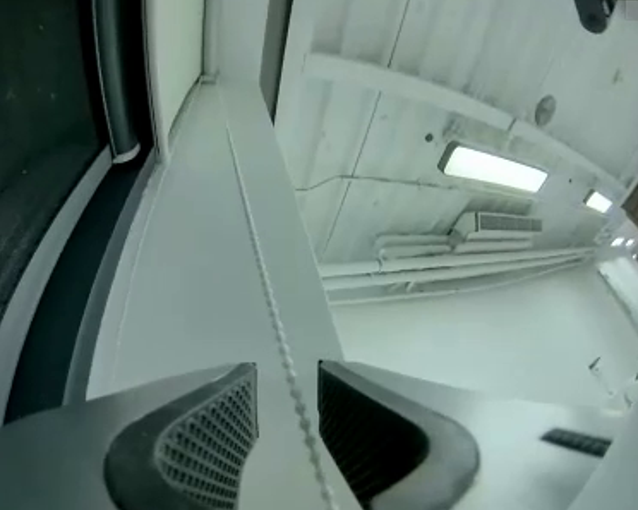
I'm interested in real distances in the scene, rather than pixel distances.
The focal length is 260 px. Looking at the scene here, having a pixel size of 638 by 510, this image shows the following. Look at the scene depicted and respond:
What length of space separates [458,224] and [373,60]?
1950 mm

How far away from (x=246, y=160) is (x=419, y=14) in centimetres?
143.5

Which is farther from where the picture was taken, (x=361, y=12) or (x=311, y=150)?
(x=311, y=150)

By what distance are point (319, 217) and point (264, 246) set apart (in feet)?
5.675

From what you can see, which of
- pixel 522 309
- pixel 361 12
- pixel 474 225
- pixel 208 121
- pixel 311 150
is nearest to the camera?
pixel 208 121

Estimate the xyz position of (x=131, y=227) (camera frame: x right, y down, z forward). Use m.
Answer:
(-0.235, -0.032, 0.275)

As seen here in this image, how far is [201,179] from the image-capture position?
39.8cm

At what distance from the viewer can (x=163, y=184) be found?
14.15 inches

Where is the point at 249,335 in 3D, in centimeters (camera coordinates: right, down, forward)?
(-6.9, 8.3, 25.1)

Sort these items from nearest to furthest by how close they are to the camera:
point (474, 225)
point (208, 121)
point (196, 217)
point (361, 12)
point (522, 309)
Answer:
point (196, 217) < point (208, 121) < point (361, 12) < point (474, 225) < point (522, 309)

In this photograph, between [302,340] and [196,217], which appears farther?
[196,217]

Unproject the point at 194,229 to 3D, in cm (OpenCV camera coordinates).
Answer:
(-16.6, -3.4, 32.1)

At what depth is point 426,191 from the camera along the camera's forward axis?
2.104m

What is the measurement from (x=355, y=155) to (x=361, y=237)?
0.867m

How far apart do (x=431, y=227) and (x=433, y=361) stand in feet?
4.442

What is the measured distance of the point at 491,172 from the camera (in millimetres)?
1710

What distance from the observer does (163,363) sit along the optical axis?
19.7cm

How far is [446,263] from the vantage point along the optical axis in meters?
2.446

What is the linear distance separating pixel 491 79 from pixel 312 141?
1.350 meters

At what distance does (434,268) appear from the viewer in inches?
96.92

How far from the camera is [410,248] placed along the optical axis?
7.981 feet

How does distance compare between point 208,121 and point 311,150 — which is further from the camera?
point 311,150

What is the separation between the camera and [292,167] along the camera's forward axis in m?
1.621
